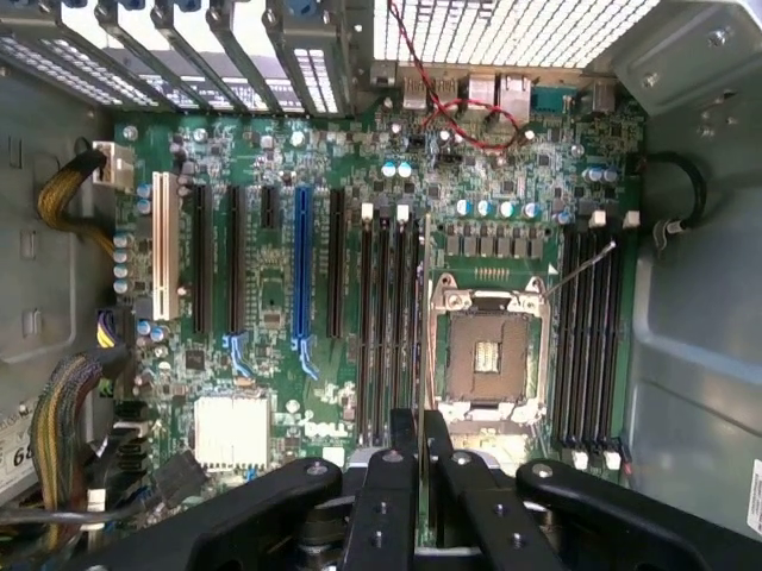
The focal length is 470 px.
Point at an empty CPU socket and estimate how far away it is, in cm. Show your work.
Position in the image: (489, 350)
Edges: (484, 403), (490, 314)
Size in pixels = √((490 - 484)² + (403 - 314)²) = 89 px
Real size ≈ 5.7 cm
Depth = focal length × real size / size in pixels = 470 × 5.7 / 89 = 30.1 cm
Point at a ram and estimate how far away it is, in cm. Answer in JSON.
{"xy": [424, 434], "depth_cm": 13.7}
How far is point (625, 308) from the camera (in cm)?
29.4
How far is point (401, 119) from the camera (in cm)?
28.2
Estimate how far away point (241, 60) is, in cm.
20.1
